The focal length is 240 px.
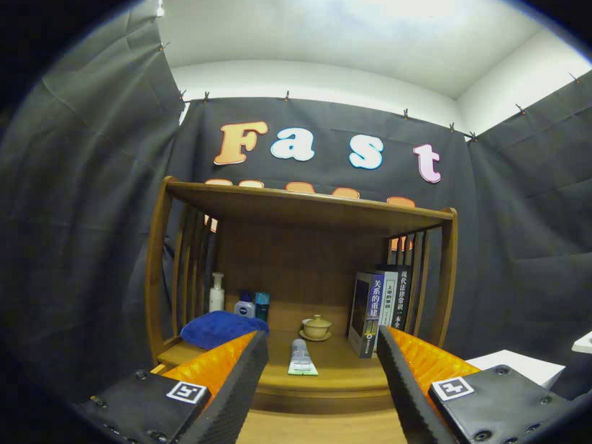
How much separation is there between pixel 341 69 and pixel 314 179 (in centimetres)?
163.2

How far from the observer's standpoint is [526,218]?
96.4cm

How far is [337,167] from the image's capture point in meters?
1.40

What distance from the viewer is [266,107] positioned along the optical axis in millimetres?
1511

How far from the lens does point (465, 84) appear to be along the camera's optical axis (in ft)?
5.67

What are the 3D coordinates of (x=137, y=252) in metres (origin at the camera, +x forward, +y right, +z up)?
(1.041, -0.857, -0.166)

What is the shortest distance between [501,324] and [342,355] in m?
1.28

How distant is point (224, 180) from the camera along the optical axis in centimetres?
137.5

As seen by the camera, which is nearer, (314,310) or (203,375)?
(203,375)

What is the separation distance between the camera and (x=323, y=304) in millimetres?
741

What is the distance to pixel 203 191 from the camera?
1.527 feet

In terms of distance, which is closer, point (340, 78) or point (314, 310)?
point (314, 310)

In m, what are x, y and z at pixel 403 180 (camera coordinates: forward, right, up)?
(1.390, 0.681, 0.315)

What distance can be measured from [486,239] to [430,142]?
3.068 ft

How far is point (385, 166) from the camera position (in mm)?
1412

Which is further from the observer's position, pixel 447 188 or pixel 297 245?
pixel 447 188

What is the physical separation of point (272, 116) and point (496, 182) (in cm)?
172.6

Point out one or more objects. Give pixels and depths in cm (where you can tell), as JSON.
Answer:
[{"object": "white box", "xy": [521, 367]}, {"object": "saucer", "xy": [316, 337], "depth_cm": 63.9}, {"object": "folded blue towel", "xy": [222, 328]}, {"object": "shelf hutch", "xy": [310, 211]}, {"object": "countertop", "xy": [339, 376]}]
